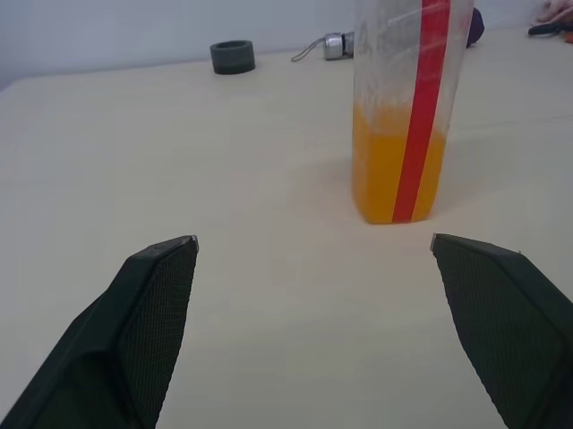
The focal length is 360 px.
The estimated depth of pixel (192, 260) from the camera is 101 mm.
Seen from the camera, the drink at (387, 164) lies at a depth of 191 mm.
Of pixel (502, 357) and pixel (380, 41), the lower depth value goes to pixel (502, 357).
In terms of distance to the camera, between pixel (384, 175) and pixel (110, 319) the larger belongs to pixel (384, 175).
